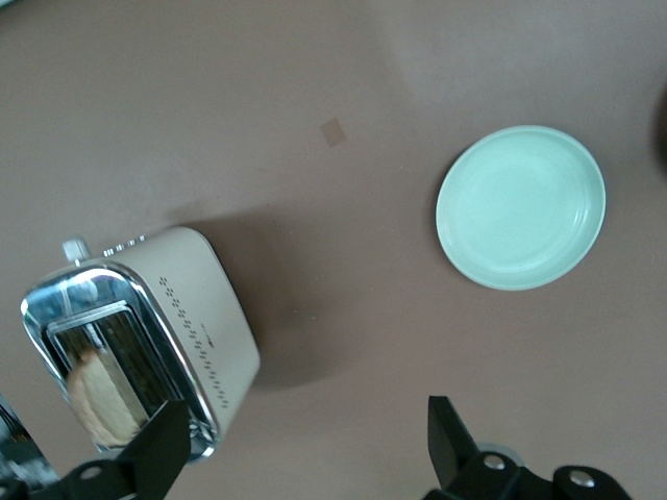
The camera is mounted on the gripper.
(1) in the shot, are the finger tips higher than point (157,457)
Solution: Yes.
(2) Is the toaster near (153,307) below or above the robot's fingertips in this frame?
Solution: In the frame, the toaster near (153,307) is above the robot's fingertips.
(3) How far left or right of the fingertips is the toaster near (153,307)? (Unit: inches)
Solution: It's 6.8 inches left.
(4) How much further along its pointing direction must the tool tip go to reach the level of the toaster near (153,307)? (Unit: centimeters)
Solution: Around 23.5 centimeters to go.
